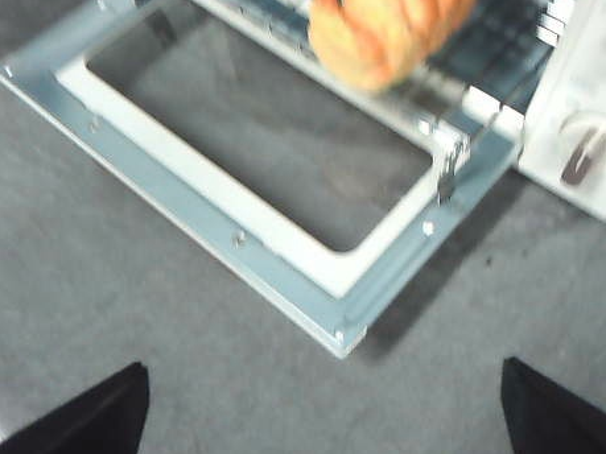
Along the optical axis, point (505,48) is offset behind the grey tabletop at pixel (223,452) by 0.081 metres.
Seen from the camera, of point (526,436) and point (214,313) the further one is point (214,313).
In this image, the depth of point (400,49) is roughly 0.292 metres.
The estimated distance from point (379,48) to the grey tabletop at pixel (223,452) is 0.222 metres.
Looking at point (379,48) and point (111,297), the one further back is point (111,297).
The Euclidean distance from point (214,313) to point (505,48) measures 0.256 metres.
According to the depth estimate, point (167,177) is 0.336 metres from the camera.
